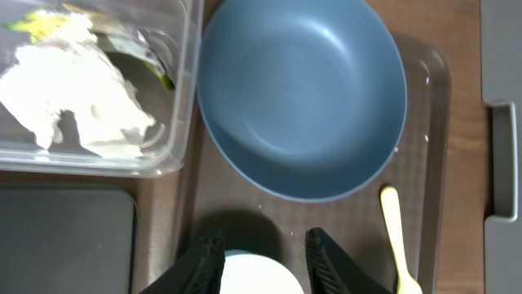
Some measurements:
Identify whether the dark-blue bowl located at <302, 94> is left or right of the gripper in the image. Right, that's it.
How far off is the white bowl located at <257, 275> from the hand's fingertips? Looks like 5.6 inches.
would 4.9 inches of forward travel leave the gripper short of the dark-blue bowl located at <302, 94>
Write 1 for yes and 0 for no. 1
